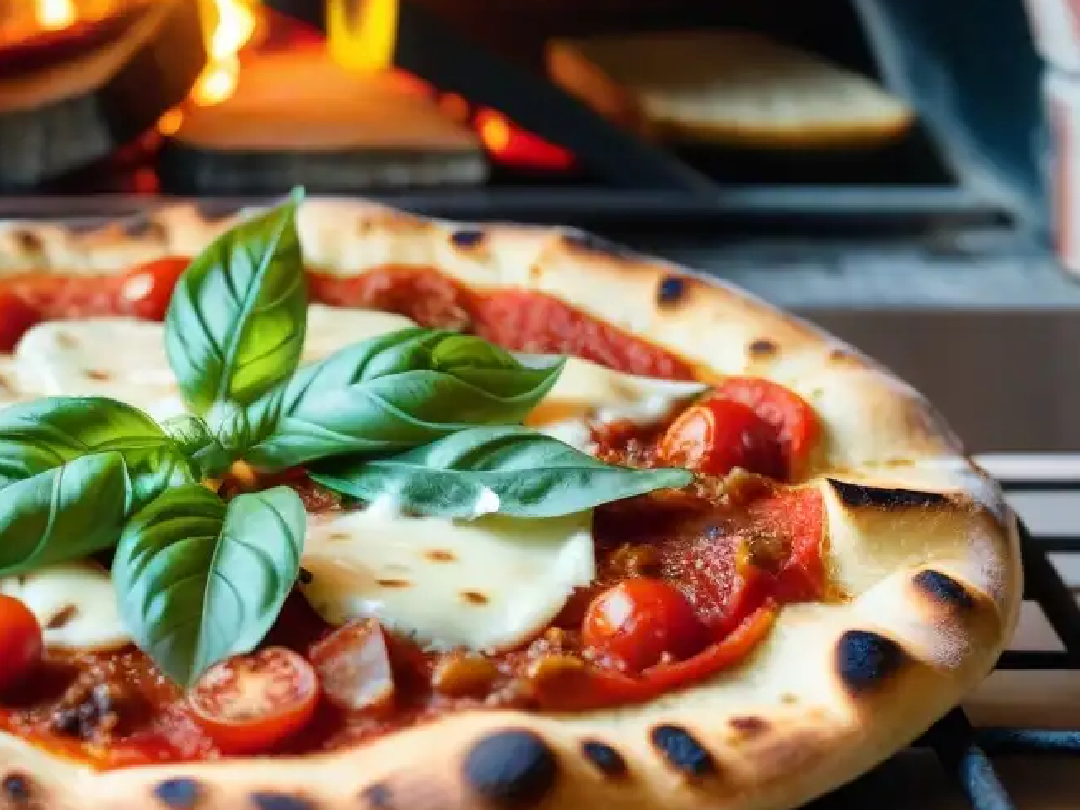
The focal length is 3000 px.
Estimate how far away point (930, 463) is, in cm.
62.6
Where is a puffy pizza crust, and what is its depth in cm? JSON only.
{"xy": [283, 805], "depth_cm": 50.3}
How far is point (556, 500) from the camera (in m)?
0.573
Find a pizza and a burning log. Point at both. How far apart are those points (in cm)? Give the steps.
Pizza: pixel (247, 551), depth: about 54.3 cm
Burning log: pixel (318, 131), depth: about 89.3 cm
Offset in the image plane: about 10.9 cm
Depth offset = 89.3 - 54.3 = 35.0 cm
Straight-line distance = sqrt(offset in the image plane^2 + depth offset^2) = sqrt(10.9^2 + 35.0^2) = 36.7 cm
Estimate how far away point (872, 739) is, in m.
0.529
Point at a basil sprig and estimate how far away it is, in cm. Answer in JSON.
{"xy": [250, 417], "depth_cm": 60.2}
